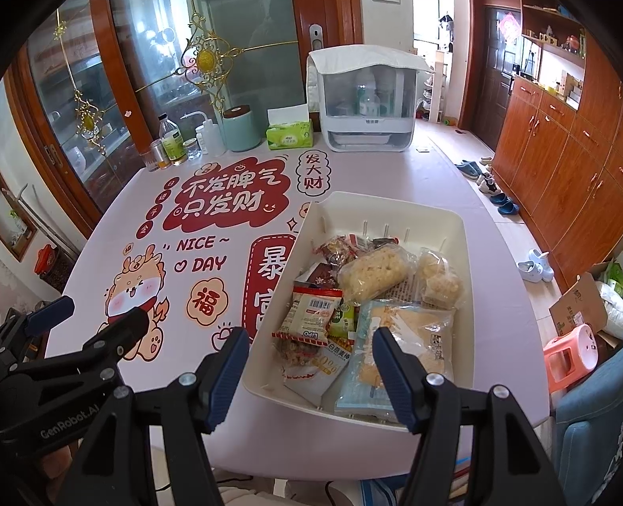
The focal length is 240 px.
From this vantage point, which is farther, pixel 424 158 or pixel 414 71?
pixel 424 158

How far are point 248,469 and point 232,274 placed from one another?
1.026 feet

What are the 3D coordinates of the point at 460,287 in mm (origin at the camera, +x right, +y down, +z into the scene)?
(192, 41, 269)

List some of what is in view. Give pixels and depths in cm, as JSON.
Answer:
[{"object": "bin", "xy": [464, 249], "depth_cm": 29.4}]

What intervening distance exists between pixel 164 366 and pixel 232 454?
0.576 ft

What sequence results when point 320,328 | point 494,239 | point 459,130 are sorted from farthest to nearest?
point 459,130
point 494,239
point 320,328

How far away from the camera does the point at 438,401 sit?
5.9cm

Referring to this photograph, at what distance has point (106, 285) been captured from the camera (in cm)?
41.7

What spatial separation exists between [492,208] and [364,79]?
1.621 meters

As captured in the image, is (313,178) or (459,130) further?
(459,130)

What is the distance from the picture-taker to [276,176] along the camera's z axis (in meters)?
0.580

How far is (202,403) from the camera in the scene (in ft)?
0.199

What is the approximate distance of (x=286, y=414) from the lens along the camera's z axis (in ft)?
0.844

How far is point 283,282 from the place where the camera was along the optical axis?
297 mm

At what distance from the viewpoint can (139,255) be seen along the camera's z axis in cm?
46.2

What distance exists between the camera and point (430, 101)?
2.380 meters

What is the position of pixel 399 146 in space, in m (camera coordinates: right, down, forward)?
(0.247, -0.303, 0.607)

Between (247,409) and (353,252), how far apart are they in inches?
10.99
